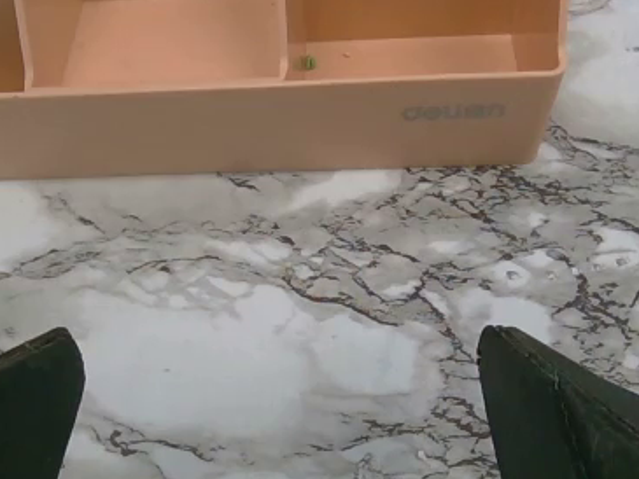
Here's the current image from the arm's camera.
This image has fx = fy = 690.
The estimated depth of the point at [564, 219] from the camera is 22.2 cm.
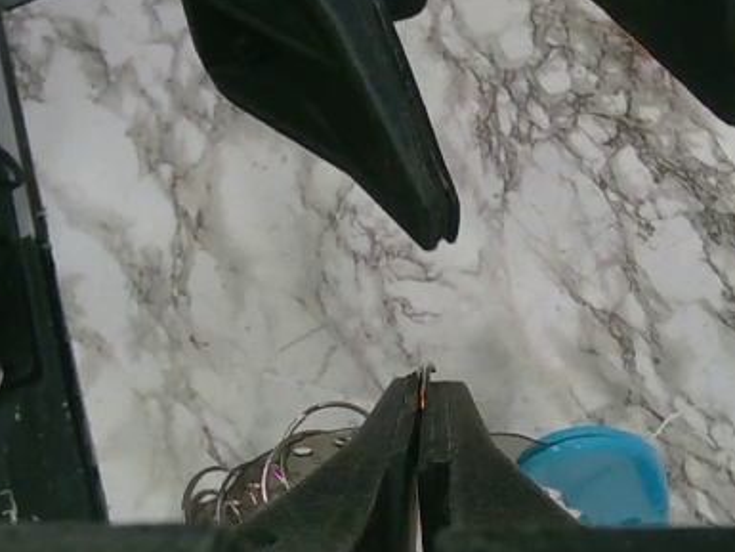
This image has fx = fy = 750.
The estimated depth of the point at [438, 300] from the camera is 45.1 cm.
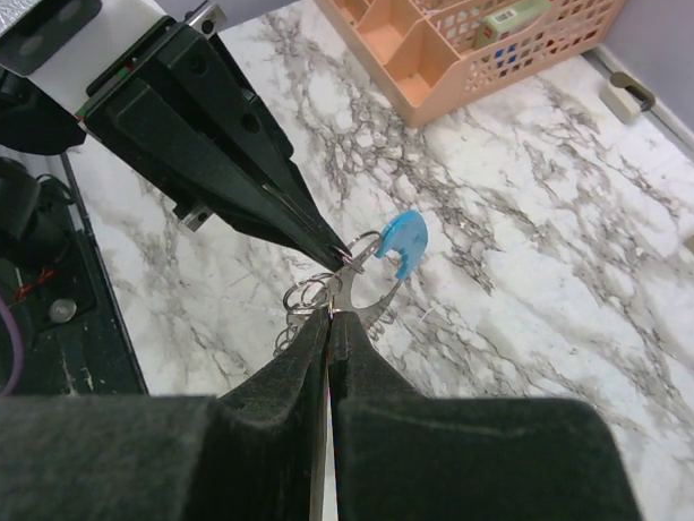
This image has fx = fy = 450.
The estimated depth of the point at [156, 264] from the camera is 53.3 cm.
